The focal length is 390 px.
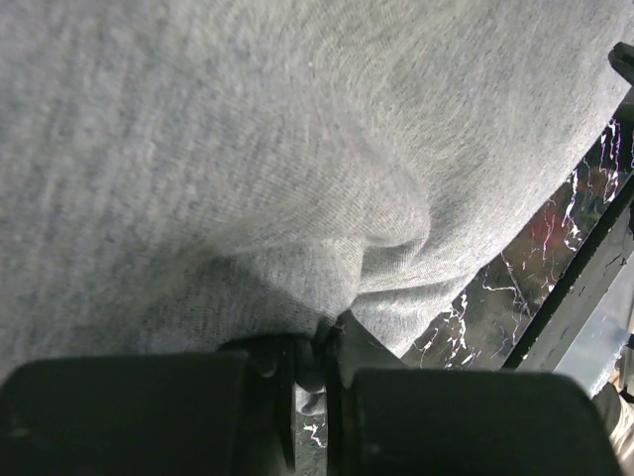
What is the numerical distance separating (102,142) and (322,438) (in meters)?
0.193

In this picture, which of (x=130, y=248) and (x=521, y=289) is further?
(x=521, y=289)

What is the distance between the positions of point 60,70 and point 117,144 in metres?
0.015

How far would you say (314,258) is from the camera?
0.106 meters

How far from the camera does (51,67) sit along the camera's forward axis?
7.0 centimetres

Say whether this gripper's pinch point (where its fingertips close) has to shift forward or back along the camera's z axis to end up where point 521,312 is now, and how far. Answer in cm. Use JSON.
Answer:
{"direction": "forward", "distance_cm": 18.2}

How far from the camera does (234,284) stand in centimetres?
10.3

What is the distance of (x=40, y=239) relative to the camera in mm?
79

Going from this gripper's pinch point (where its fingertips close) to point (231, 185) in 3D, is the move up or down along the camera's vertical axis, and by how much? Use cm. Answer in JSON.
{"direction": "up", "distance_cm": 3.2}

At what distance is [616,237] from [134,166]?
0.488 metres

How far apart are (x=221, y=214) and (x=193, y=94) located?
2.7 cm

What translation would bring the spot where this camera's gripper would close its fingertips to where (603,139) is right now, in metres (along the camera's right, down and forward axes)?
(0.221, -0.098, 0.143)

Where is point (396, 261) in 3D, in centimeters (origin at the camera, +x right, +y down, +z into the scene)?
(2.7, 0.7, 13.5)

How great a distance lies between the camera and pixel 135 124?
0.077m

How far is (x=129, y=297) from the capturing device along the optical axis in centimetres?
9.5

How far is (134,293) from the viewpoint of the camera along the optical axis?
95mm

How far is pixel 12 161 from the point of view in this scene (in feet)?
0.238

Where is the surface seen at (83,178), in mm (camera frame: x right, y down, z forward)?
(-48, -13, 78)

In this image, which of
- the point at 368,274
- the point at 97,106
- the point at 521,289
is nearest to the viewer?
the point at 97,106

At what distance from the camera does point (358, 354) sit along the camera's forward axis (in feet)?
0.262

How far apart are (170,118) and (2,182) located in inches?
1.32

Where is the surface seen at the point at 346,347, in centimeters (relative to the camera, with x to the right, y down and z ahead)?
(0.6, 2.4, 8.6)

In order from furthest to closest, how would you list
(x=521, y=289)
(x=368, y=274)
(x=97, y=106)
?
1. (x=521, y=289)
2. (x=368, y=274)
3. (x=97, y=106)

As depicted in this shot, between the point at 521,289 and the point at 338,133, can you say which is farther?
the point at 521,289

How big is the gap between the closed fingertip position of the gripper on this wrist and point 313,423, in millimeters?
92

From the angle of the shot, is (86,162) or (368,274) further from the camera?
(368,274)

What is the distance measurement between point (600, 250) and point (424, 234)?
1.202ft
